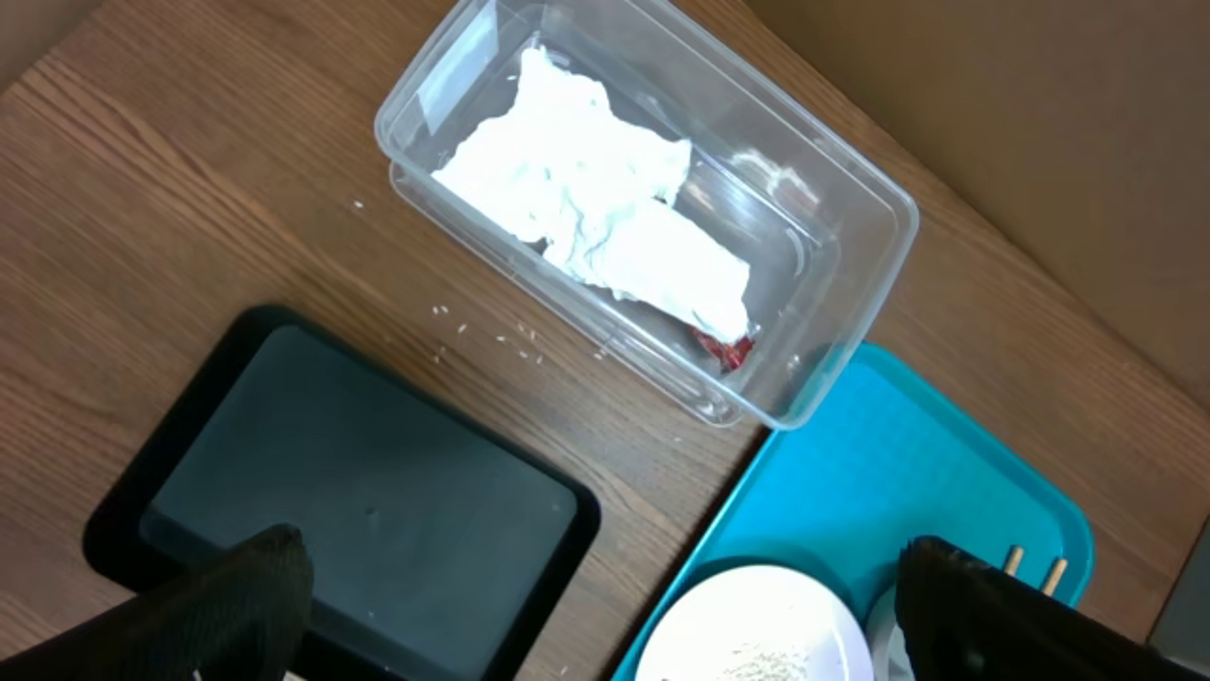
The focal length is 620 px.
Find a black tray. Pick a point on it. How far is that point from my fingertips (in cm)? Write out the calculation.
Where the fingertips would meet: pixel (602, 560), depth ≈ 9.5 cm
Black tray: pixel (299, 441), depth ≈ 41.5 cm
Ahead = object depth − fingertip depth = 41.5 − 9.5 = 32.0 cm
Right of the fingertips ≈ -20.9 cm
Down from the fingertips ≈ 3.4 cm
Straight-line distance = √(ahead² + right² + down²) = √(32.0² + (-20.9)² + 3.4²) = 38.4 cm
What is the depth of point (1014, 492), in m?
0.526
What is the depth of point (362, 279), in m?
0.435
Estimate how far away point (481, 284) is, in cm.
45.2
